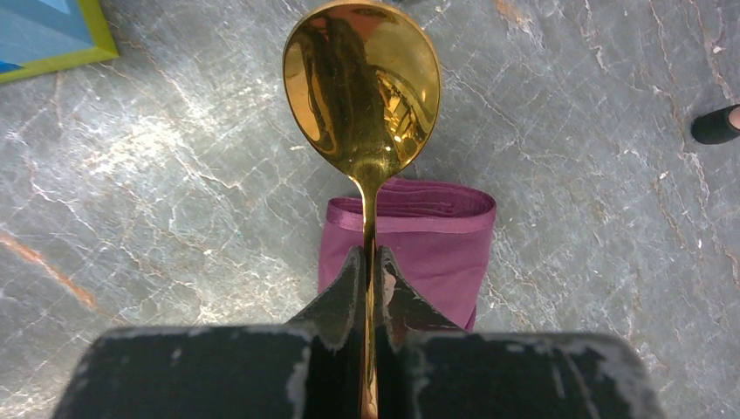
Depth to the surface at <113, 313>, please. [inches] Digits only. 7.7
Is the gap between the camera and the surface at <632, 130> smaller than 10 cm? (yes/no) no
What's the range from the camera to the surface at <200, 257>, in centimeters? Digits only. 19.7
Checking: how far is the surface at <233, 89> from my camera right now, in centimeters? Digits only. 18.5
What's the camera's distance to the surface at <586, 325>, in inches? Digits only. 9.8
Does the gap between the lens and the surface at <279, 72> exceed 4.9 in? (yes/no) yes
